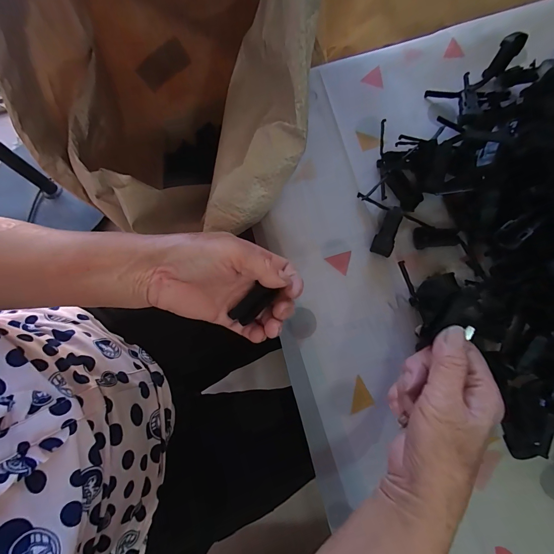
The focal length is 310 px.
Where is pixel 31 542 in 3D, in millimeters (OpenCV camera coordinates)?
(-163, 176, 204)

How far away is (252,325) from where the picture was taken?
277 mm

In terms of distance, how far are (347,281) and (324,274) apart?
0.03 meters

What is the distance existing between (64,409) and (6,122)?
1099mm

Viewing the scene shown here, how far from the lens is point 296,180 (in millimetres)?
331

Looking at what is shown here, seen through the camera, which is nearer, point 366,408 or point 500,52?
point 366,408

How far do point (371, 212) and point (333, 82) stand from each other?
156 millimetres

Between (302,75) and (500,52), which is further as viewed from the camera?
(500,52)

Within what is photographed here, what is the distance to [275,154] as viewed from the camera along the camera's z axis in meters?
0.27

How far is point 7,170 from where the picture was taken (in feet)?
2.73

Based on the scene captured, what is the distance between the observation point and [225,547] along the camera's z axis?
80.5cm

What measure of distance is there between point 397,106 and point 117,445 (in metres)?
0.46

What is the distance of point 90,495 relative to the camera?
0.25 m

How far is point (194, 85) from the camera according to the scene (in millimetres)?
600

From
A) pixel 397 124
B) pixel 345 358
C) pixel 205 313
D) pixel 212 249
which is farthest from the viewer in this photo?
pixel 397 124

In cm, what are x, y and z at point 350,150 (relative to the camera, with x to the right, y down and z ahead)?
(8.1, -13.9, 33.8)

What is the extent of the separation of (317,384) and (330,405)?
2.2 cm

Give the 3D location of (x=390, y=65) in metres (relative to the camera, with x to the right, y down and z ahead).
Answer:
(0.130, -0.242, 0.352)

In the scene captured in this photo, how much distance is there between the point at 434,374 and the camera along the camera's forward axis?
0.22 m

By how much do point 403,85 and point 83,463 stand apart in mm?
489

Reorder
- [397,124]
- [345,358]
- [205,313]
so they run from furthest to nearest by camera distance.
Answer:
[397,124] → [345,358] → [205,313]

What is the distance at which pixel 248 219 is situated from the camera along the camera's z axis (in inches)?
12.15

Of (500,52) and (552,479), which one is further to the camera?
(500,52)
